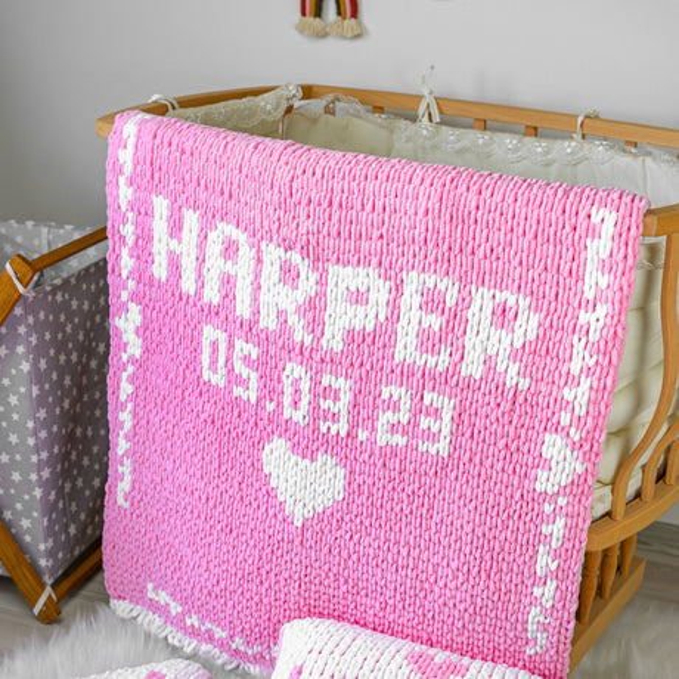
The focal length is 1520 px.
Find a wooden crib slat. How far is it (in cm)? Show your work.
Pixel: (589, 585)
Edge pixels: (582, 623), (595, 552)
Span in pixels = √((595 - 582)² + (623 - 552)²) = 72 px
Actual span ≈ 12.0 cm
Depth = focal length × actual span / span in pixels = 1520 × 12.0 / 72 = 253.3 cm
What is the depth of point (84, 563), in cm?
289.3
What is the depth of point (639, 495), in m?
2.505
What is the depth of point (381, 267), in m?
2.330
